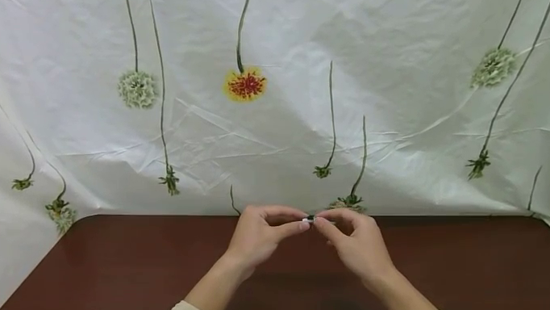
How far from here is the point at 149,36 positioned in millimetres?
636

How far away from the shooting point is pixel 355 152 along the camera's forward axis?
706 mm

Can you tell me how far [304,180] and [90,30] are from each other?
0.470 meters

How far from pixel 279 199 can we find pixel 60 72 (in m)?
0.478

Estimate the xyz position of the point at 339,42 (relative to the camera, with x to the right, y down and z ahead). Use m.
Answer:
(0.101, -0.195, 0.633)

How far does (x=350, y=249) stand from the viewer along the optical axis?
50.4 centimetres

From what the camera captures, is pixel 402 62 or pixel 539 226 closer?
pixel 402 62

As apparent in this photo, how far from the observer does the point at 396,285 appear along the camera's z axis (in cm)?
47.0

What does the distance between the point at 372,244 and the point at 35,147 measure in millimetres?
601

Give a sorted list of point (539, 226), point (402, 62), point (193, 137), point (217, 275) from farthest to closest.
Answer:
point (539, 226) → point (193, 137) → point (402, 62) → point (217, 275)

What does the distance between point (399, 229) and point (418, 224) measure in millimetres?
51

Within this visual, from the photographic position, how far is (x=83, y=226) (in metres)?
0.837

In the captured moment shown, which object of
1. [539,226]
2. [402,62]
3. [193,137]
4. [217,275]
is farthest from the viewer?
[539,226]

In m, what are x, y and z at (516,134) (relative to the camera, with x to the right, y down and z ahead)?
(0.449, -0.041, 0.748)

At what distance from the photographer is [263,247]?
50.6cm

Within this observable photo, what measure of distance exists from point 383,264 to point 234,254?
18.9 cm

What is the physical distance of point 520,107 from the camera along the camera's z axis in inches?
28.56

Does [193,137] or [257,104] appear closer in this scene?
[257,104]

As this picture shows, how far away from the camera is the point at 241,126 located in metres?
0.694

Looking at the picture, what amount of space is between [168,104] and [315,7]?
0.304 metres

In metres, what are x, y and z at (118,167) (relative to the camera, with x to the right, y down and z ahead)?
(-0.312, 0.028, 0.766)

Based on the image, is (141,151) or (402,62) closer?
(402,62)

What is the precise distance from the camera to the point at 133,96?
0.702 metres
